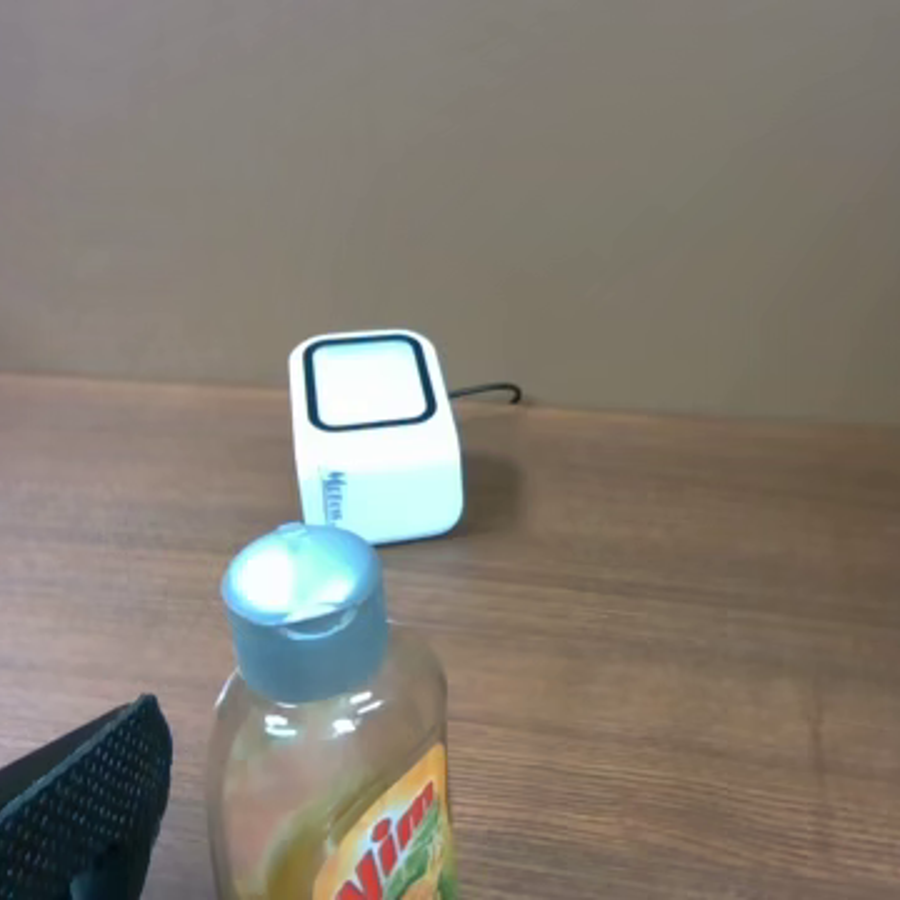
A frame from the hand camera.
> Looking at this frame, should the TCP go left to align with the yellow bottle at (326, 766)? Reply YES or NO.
YES
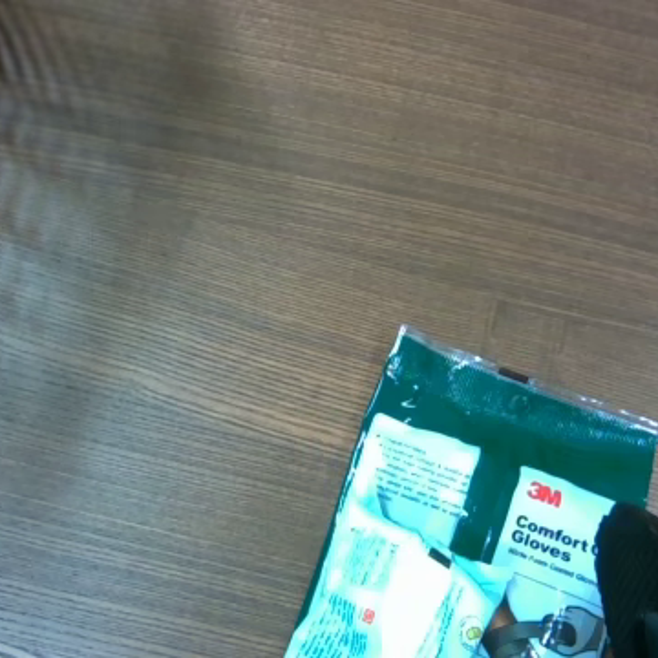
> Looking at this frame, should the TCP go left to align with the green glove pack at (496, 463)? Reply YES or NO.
NO
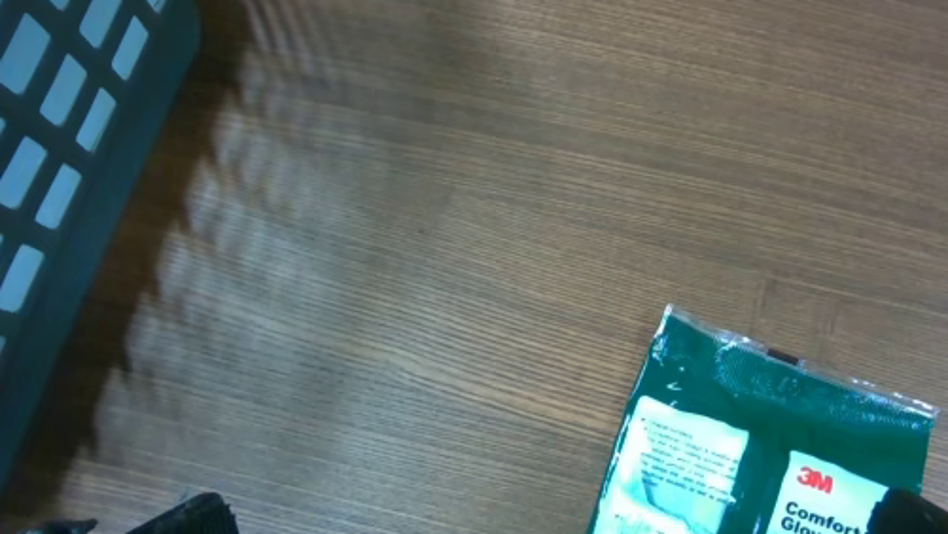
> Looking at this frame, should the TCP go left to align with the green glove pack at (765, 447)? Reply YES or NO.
NO
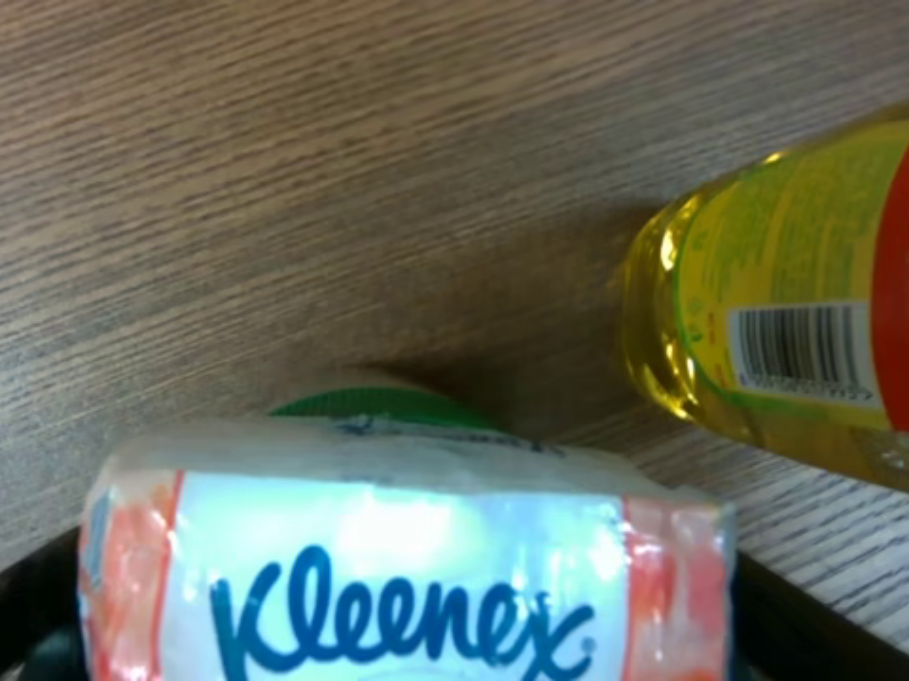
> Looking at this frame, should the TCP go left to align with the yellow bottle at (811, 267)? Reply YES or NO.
NO
